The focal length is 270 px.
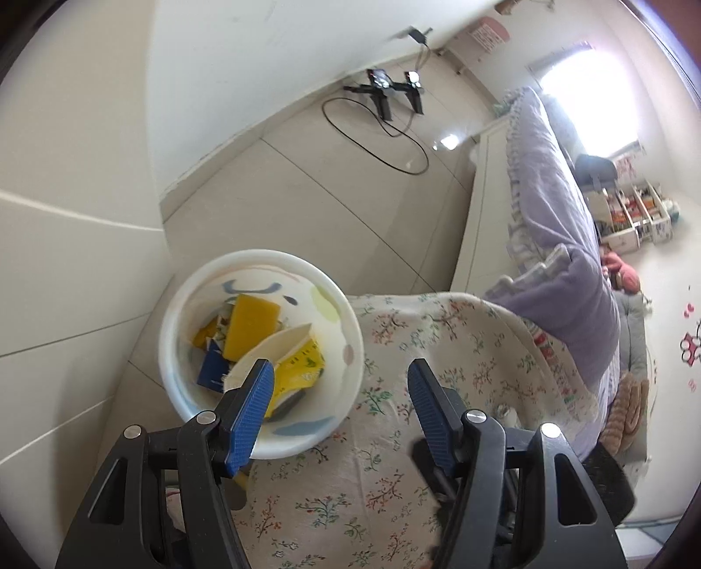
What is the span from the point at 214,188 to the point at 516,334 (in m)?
0.64

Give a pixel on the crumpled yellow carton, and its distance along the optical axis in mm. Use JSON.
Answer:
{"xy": [298, 363], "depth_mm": 284}

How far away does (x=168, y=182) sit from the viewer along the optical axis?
1.255 feet

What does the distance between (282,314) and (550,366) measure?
1.326 ft

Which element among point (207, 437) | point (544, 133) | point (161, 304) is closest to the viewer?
point (207, 437)

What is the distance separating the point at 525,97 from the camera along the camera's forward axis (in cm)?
87.1

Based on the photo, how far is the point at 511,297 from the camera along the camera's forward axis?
35.0 cm

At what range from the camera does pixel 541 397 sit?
0.32 m

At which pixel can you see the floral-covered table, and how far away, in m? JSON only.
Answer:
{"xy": [394, 482], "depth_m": 0.246}

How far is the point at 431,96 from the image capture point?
118.7cm

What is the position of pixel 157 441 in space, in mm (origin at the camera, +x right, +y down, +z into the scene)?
(-60, 47, 62)

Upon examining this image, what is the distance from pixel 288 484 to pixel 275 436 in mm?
66

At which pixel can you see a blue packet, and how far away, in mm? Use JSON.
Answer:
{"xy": [213, 372], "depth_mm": 300}

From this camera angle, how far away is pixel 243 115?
442 mm

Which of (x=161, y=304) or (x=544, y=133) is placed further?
(x=544, y=133)

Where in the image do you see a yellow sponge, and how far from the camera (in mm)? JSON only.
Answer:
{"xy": [252, 326], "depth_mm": 325}

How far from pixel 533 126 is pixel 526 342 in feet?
3.33

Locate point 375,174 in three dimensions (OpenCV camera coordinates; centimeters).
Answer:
(10.2, -37.8, 78.0)

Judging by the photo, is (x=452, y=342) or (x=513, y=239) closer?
(x=452, y=342)

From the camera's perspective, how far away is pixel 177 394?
0.18 metres

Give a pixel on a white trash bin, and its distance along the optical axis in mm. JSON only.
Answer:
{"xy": [175, 359], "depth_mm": 195}

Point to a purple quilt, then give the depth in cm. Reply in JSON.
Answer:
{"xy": [557, 219], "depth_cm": 42.5}

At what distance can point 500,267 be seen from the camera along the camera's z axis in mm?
625
